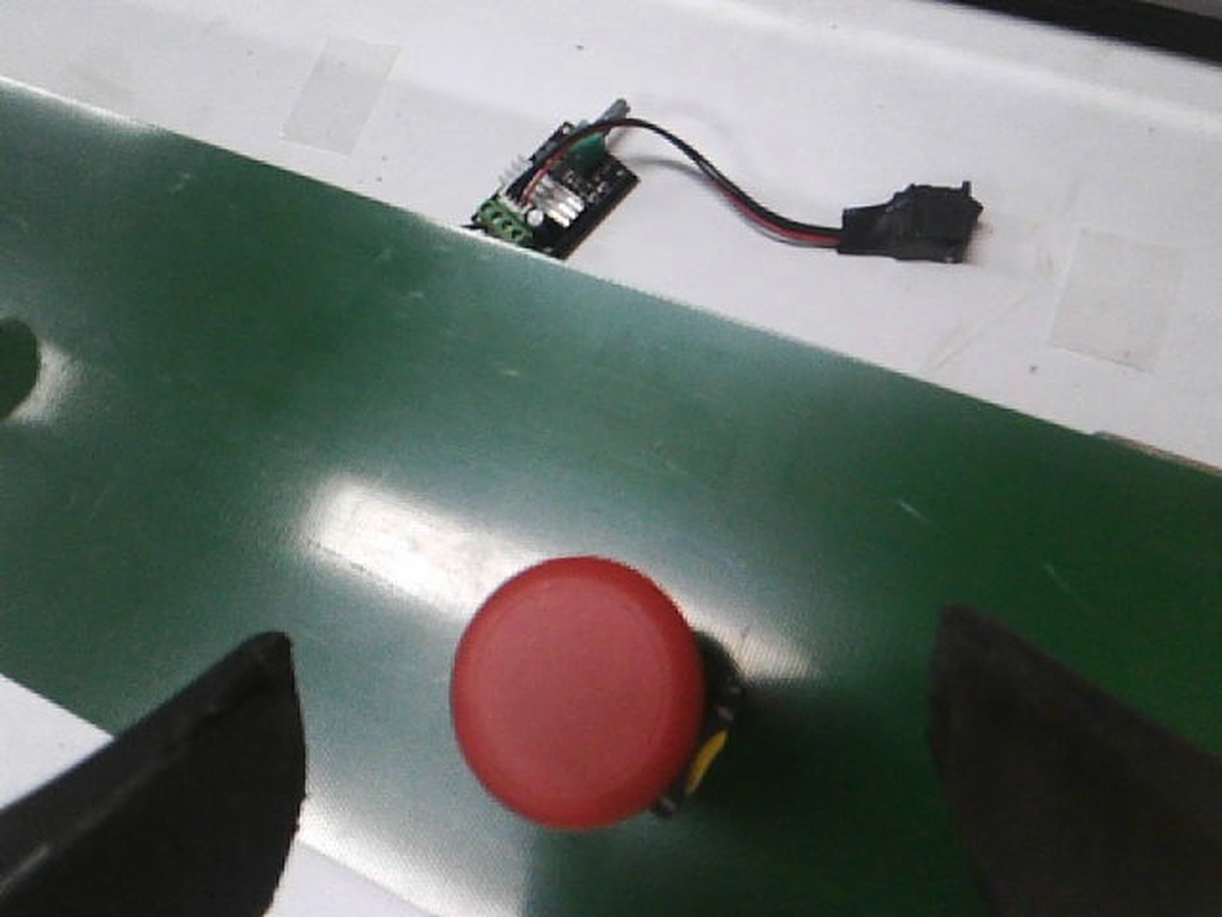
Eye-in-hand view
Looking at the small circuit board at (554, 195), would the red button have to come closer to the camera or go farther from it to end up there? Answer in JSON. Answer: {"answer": "farther"}
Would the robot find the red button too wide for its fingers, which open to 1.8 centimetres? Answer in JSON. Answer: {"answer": true}
